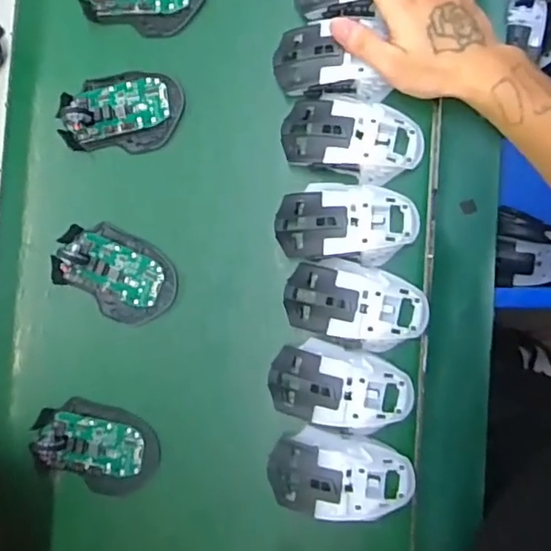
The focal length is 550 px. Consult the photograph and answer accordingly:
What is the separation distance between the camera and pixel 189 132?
504mm

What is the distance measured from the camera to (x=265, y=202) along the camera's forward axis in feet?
1.608

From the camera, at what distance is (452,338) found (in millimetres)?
451

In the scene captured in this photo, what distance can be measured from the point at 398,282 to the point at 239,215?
0.152 metres

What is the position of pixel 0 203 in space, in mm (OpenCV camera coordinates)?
(-265, -70, 533)

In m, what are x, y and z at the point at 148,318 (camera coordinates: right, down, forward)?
(-0.114, 0.039, 0.497)

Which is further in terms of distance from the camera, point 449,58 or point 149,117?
point 149,117

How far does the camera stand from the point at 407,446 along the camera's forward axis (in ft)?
1.501

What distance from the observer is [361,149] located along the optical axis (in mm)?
445

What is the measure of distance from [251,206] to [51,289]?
20.0cm

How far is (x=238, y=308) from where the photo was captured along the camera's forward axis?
49.1cm

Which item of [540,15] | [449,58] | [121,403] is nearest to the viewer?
[449,58]

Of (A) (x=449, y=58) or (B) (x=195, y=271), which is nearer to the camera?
(A) (x=449, y=58)

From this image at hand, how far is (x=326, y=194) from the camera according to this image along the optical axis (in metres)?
0.453

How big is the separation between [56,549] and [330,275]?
0.352 meters

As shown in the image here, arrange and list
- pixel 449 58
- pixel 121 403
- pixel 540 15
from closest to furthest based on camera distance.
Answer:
pixel 449 58, pixel 121 403, pixel 540 15

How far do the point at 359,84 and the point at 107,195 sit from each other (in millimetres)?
245

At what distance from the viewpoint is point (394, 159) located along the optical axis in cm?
45.2

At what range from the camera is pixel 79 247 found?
49.8 cm

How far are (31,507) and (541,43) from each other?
2.254 feet

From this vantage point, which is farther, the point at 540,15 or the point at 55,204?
the point at 540,15

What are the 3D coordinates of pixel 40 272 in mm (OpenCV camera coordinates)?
(-219, -3, 516)

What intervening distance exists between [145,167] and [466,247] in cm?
29.0
